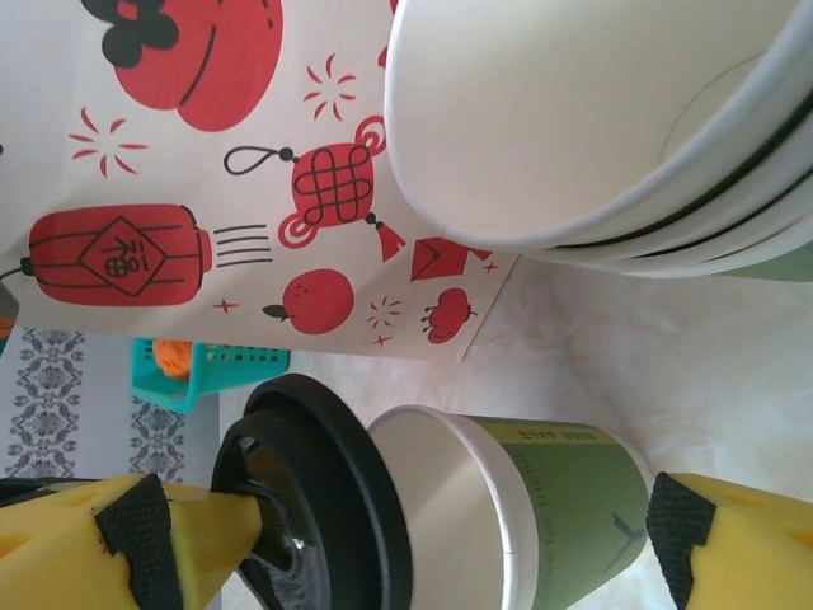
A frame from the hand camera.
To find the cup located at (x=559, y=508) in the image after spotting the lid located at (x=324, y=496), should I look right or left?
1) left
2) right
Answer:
2
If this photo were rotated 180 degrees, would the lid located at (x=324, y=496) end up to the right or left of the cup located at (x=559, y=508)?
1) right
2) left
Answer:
1
